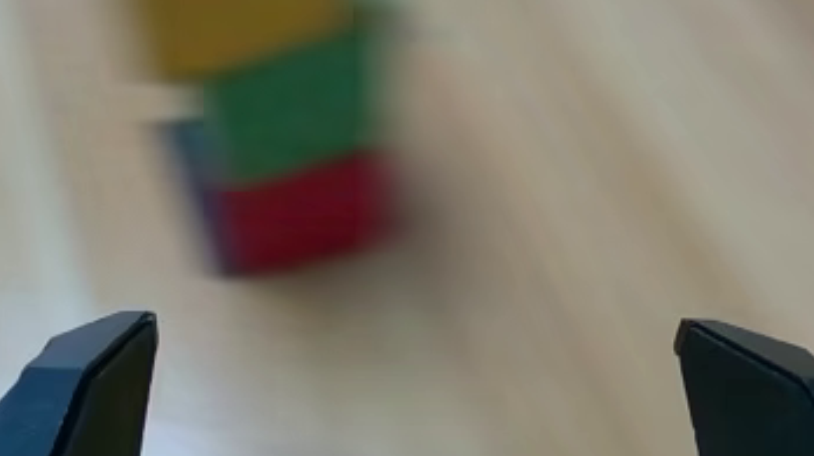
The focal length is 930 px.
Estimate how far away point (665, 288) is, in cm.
22.8
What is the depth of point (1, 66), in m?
0.263
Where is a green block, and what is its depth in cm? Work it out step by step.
Location: (293, 111)
Opposite edges: (218, 160), (379, 51)
Size in pixels = sqrt((379 - 218)^2 + (160 - 51)^2) = 194 px
Real size ≈ 3.8 cm
Depth = focal length * real size / size in pixels = 930 * 3.8 / 194 = 18.2 cm
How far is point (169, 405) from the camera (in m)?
0.213
